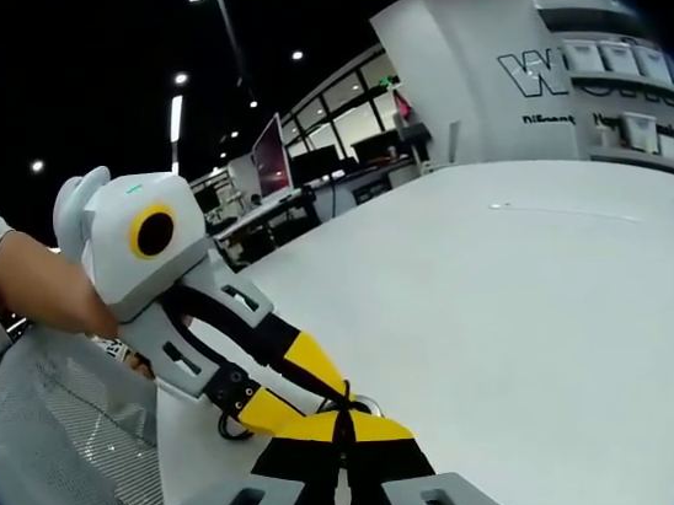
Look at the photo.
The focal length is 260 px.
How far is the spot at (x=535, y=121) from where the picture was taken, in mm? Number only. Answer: 1435
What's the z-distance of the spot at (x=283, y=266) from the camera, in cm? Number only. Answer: 50.9
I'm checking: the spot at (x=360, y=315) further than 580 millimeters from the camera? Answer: no
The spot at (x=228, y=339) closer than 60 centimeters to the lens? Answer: yes
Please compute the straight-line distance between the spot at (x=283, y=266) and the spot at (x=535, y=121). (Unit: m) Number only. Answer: 2.232
